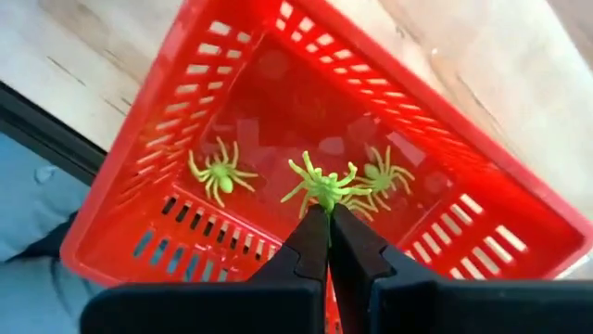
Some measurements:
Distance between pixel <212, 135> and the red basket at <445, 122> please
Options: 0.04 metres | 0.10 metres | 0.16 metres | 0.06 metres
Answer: 0.10 metres
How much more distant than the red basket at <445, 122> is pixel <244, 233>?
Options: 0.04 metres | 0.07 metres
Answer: 0.07 metres
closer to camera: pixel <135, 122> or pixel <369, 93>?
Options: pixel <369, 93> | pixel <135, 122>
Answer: pixel <135, 122>
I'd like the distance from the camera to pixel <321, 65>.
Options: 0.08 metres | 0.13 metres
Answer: 0.13 metres
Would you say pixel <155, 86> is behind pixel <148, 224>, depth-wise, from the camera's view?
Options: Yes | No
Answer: No
